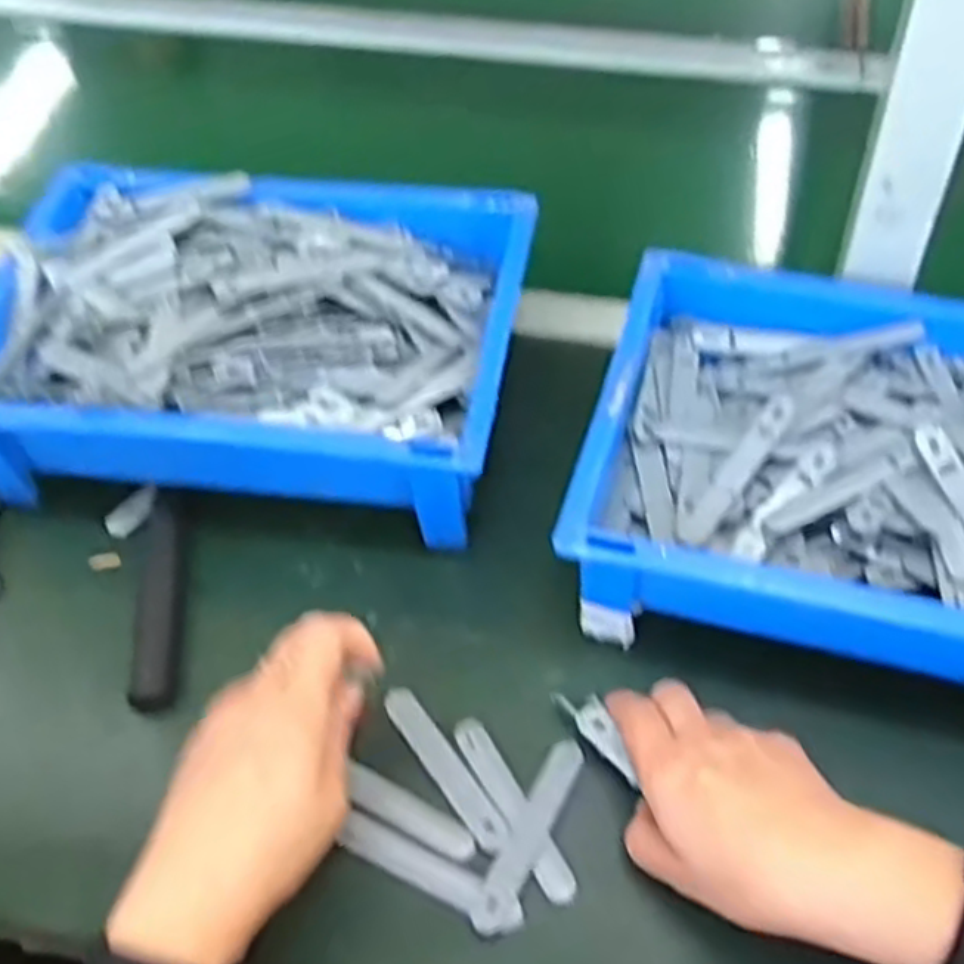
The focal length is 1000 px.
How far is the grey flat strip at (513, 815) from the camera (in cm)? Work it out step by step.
Edges: (557, 742), (557, 904)
Real span: about 7.6 cm
Span in pixels = 904 - 742 = 162 px
Distance = focal length * real span / span in pixels = 1000 * 7.6 / 162 = 46.9 cm
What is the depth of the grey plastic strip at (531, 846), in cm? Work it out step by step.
Edges: (569, 739), (485, 936)
Real span: about 9.7 cm
Span in pixels = sqrt((569 - 485)^2 + (936 - 739)^2) = 214 px
Distance = focal length * real span / span in pixels = 1000 * 9.7 / 214 = 45.3 cm
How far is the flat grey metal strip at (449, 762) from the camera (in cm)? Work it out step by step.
Edges: (391, 688), (500, 847)
Real span: about 9.2 cm
Span in pixels = sqrt((500 - 391)^2 + (847 - 688)^2) = 193 px
Distance = focal length * real span / span in pixels = 1000 * 9.2 / 193 = 47.7 cm
